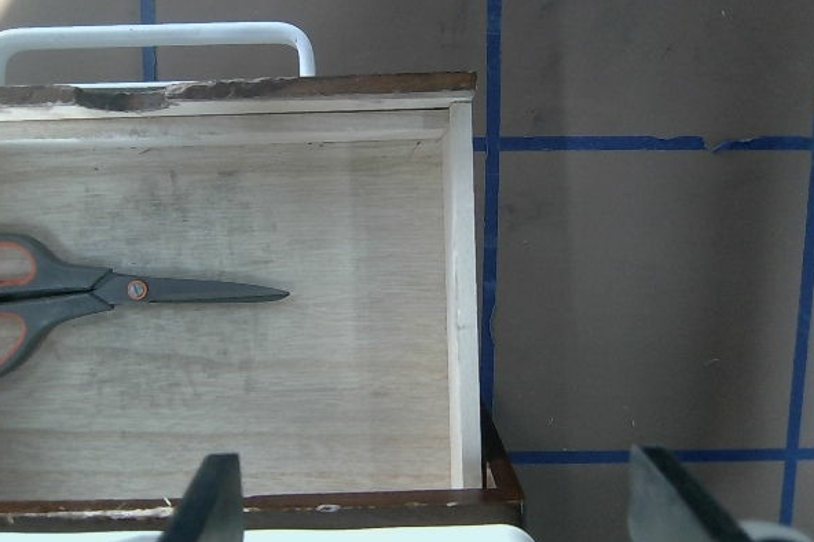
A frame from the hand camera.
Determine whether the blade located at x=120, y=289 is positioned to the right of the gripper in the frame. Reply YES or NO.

NO

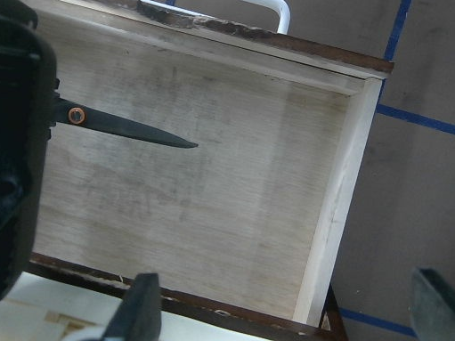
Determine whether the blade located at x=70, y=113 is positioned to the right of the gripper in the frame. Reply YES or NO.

NO

